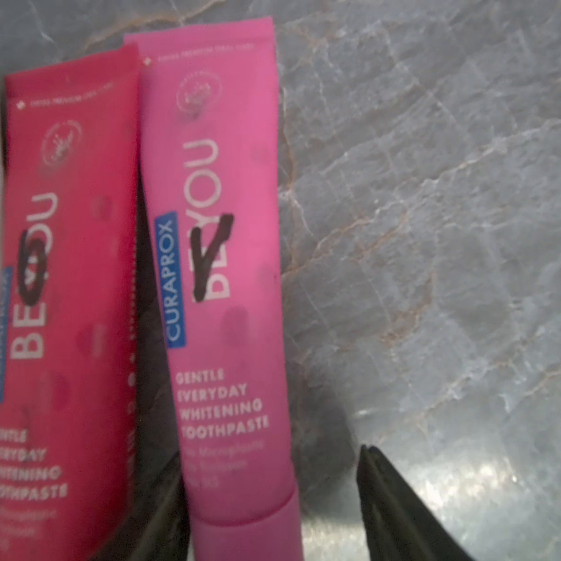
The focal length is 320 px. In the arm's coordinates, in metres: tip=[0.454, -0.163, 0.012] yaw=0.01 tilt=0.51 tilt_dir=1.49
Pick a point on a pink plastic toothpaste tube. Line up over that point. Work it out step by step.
Pink plastic toothpaste tube: at (209, 86)
Where the gripper would land: (277, 460)
Error right in the image ≈ -0.019 m
Error up in the image ≈ 0.102 m
Image right, in the arm's axes = (cos(yaw), sin(yaw)) = (cos(0.01), sin(0.01)) = (1.000, 0.010)
Image up, in the arm's axes = (-sin(yaw), cos(yaw)) = (-0.010, 1.000)
Move = error right · image right + error up · image up = -0.019 · (1.000, 0.010) + 0.102 · (-0.010, 1.000) = (-0.020, 0.102) m
Target = tip + move = (0.454, -0.163) + (-0.020, 0.102) = (0.434, -0.061) m
Length of the move = √((-0.020)² + 0.102²) = 0.104 m
Lined up before the move (within 0.02 m)? 0.104 ≥ 0.02, so no
